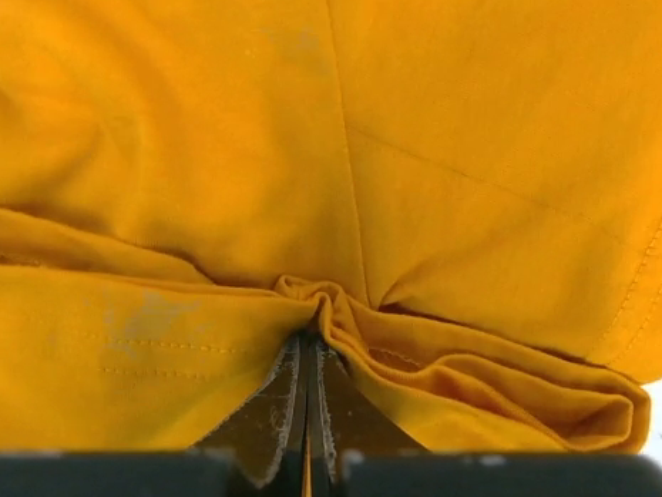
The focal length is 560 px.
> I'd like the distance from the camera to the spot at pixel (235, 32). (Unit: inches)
5.2 in
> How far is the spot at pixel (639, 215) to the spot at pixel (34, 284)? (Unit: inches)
6.2 in
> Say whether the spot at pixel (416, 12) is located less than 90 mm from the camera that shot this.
no
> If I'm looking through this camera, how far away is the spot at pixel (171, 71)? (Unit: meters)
0.133 m
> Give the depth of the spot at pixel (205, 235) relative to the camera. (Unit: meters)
0.140 m
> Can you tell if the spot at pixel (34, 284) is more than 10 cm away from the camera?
yes
